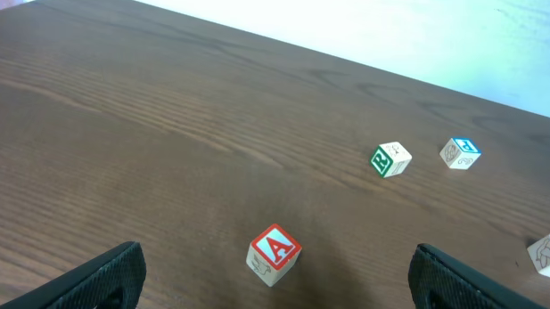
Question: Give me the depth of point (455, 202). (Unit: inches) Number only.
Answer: 13.3

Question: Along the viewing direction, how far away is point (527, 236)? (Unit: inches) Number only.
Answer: 12.5

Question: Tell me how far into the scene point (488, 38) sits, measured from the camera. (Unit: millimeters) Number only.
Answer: 519

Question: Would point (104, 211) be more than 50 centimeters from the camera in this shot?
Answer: no

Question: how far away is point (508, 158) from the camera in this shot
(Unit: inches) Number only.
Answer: 16.9

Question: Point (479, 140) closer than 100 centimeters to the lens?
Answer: yes

